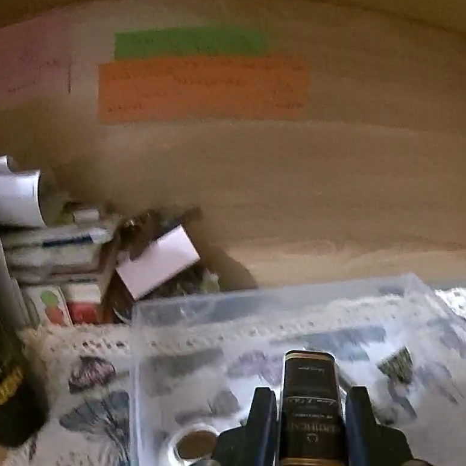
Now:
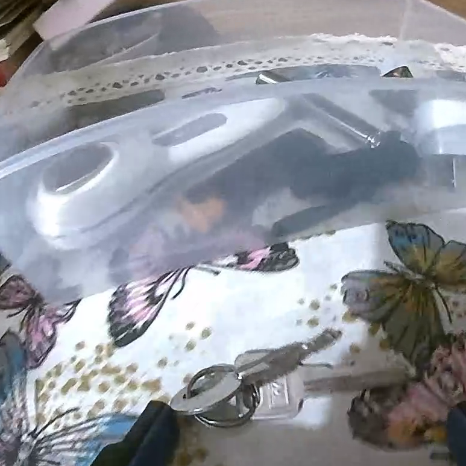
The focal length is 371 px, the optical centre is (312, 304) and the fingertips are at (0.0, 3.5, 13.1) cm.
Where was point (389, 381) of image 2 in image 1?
out of view
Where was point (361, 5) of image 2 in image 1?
[372, 283]
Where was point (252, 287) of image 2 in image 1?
out of view
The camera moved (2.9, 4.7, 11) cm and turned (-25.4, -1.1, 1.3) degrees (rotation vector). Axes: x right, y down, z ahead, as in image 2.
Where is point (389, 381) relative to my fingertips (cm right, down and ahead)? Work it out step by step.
Same point in image 1: out of view, so can't triangulate
Depth ≈ 12.8 cm
Right of the camera = (x - centre x) · depth / focal length = (389 - 312) · 12.8 / 371 = 2.7 cm
Down from the camera = (y - centre y) · depth / focal length = (381 - 304) · 12.8 / 371 = 2.7 cm
From the fingertips = (right, down, depth) - fingertips = (2.7, 2.7, 12.8) - (0.0, 3.5, 13.1) = (2.7, -0.8, -0.3) cm
Would the fingertips close on that exact spot? maybe
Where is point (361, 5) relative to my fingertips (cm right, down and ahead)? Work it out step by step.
Same point in image 1: (372, 283)
Lens distortion: too large to triangulate
Depth ≈ 19.8 cm
Right of the camera ≈ 3.5 cm
Down from the camera ≈ -21.4 cm
From the fingertips = (right, down, depth) - fingertips = (3.5, -21.4, 19.8) - (0.0, 3.5, 13.1) = (3.5, -24.9, 6.7) cm
Would the fingertips close on that exact spot? no
